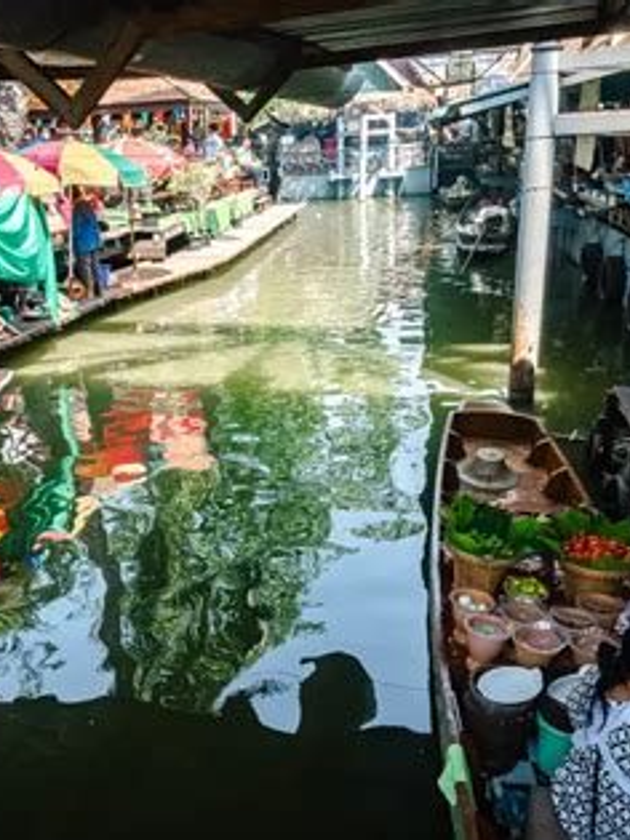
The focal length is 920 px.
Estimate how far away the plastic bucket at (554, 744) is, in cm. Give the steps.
Endpoints: (540, 712), (551, 776)
Physical span ≈ 29.0 cm
Span in the image = √((551 - 540)² + (776 - 712)²) = 65 px
Distance from the camera = focal length × physical span / span in the image = 920 × 29.0 / 65 = 410.5 cm
